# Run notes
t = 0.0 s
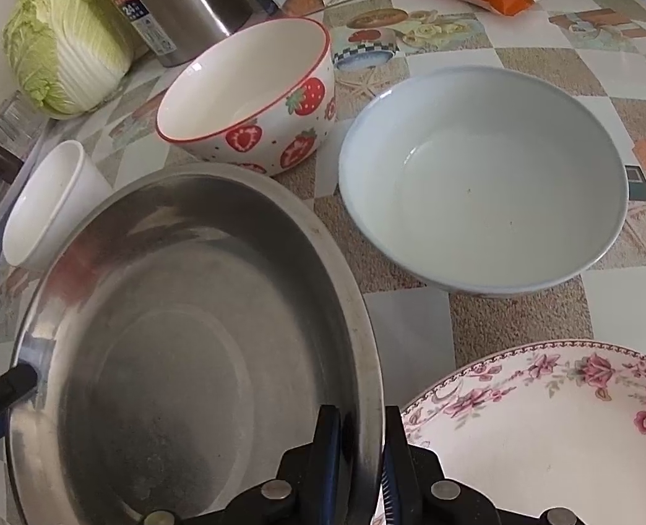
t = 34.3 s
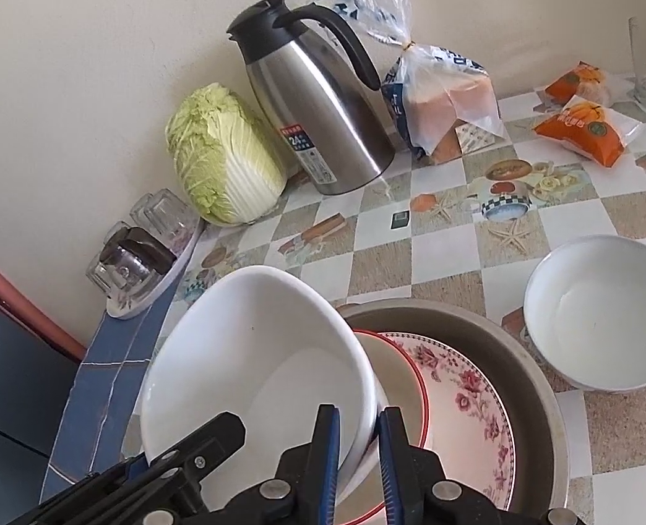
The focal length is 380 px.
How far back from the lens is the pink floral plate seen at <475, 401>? 19.5 centimeters.
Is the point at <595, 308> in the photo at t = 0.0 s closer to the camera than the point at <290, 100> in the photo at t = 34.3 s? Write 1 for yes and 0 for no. 1
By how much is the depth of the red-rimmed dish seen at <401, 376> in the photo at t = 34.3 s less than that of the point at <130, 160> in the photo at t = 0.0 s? 13.5 centimeters.
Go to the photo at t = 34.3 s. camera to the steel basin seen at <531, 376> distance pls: 17.4 centimeters.
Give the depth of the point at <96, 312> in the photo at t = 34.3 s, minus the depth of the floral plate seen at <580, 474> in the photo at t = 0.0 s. 109.5 centimeters.
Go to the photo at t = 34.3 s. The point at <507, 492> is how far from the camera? 14.4 centimeters.
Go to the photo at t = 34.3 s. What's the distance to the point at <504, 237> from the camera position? 32.0 centimeters.
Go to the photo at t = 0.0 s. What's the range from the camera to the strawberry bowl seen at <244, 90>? 25.4 centimeters.
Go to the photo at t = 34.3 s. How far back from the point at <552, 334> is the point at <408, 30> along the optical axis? 14.5 centimeters.
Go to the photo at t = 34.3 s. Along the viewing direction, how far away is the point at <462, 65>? 36.9 centimeters.
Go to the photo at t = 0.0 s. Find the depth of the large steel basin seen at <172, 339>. 17.2 centimeters.
